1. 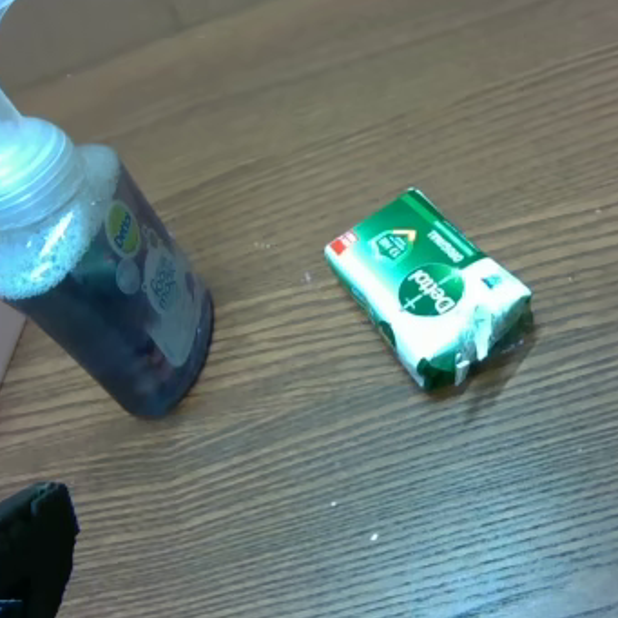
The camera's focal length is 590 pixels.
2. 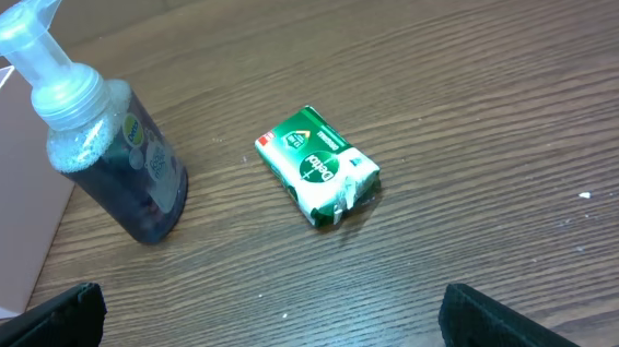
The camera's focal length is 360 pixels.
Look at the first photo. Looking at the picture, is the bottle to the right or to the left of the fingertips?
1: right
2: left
2
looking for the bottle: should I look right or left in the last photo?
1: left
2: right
1
